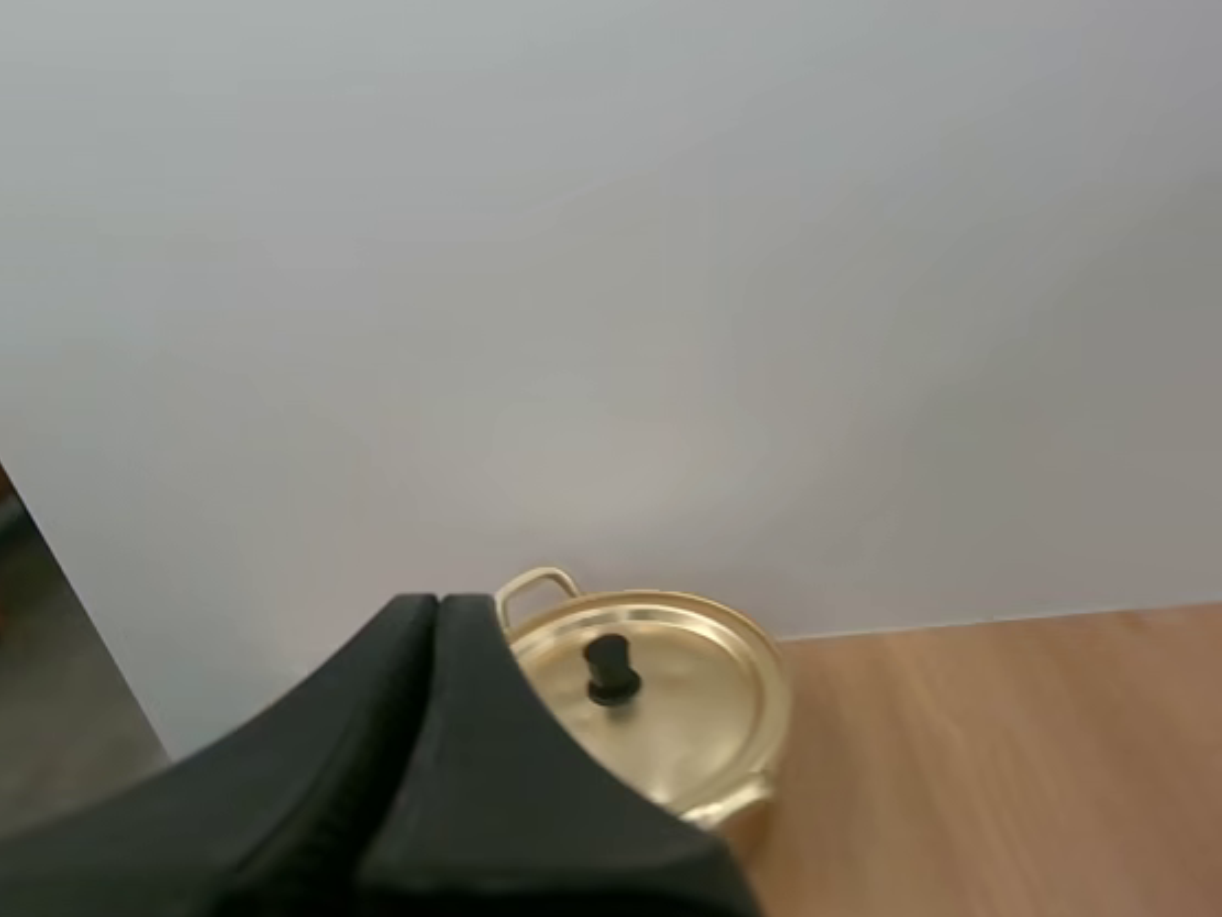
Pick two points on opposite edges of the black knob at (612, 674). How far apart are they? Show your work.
Real size ≈ 3.3 cm
Endpoints: (608, 633), (616, 703)
Size in pixels = √((616 - 608)² + (703 - 633)²) = 70 px
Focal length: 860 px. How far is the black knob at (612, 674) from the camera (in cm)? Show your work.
Depth = focal length · real size / size in pixels = 860 · 3.3 / 70 = 40.5 cm
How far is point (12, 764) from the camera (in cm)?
188.5
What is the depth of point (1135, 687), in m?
0.441
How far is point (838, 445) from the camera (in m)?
0.476
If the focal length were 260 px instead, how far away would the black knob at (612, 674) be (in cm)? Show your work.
Depth = focal length · real size / size in pixels = 260 · 3.3 / 70 = 12.3 cm
